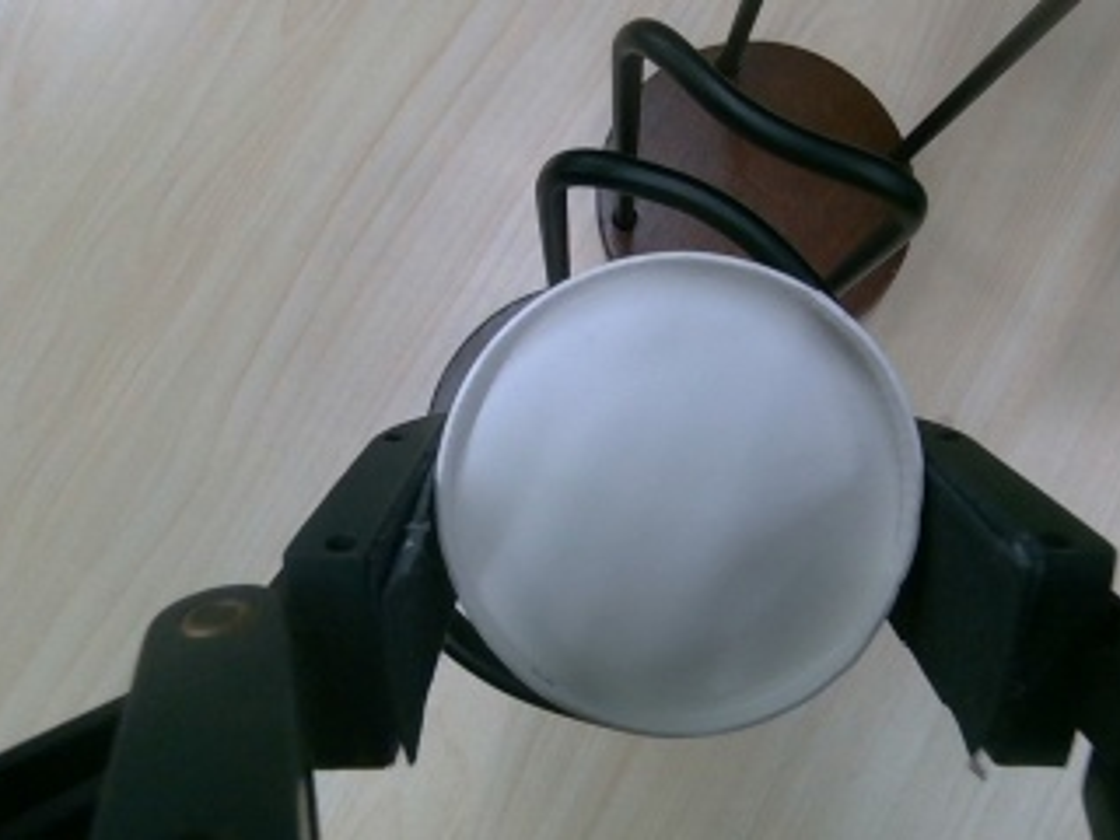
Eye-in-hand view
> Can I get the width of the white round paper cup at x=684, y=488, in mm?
About 53 mm
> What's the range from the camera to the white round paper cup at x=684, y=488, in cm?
About 8.6 cm
